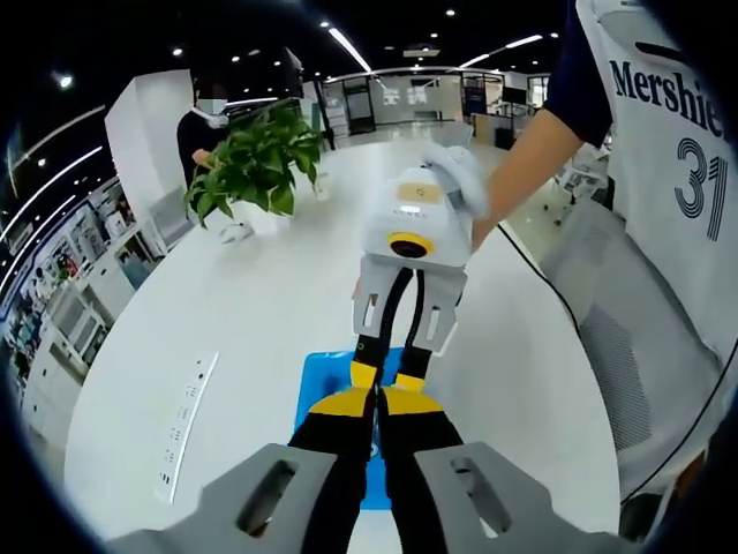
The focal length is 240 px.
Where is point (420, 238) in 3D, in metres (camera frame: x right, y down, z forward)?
(0.027, -0.023, 0.133)

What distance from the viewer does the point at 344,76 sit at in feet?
15.67

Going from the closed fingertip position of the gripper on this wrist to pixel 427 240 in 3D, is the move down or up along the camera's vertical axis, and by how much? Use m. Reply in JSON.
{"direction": "up", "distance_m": 0.080}

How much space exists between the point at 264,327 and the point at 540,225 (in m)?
2.30

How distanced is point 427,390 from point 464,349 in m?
0.08

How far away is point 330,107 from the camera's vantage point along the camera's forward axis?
5.45 m

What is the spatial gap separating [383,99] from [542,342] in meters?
6.90

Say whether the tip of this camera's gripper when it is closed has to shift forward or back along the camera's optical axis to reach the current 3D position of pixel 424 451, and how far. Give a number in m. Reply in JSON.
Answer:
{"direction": "back", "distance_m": 0.061}

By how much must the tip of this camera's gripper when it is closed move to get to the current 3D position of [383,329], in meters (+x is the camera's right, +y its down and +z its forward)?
(0.005, -0.019, 0.071)

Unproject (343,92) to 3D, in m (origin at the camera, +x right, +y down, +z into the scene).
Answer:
(-0.803, -5.008, 5.134)

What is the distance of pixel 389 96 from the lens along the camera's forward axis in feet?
16.74

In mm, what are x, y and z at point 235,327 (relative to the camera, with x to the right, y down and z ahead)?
(-247, 87, 383)

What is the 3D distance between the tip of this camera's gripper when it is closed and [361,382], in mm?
62

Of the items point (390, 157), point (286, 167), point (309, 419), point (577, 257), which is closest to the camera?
point (309, 419)

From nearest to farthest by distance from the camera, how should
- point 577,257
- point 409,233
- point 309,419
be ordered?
point 309,419, point 409,233, point 577,257

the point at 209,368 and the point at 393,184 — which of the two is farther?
the point at 209,368

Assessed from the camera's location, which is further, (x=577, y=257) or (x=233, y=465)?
(x=577, y=257)

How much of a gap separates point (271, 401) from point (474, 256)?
0.42m

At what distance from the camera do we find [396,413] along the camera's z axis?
81 mm

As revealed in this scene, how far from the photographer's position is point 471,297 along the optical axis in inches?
14.24

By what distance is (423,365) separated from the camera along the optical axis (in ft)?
0.55

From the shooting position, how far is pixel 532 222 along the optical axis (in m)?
1.87

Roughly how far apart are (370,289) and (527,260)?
1.188 ft

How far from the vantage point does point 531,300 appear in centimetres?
33.1

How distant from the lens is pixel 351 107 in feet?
17.83

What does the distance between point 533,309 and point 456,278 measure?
0.24 m

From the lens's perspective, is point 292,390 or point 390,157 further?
point 390,157
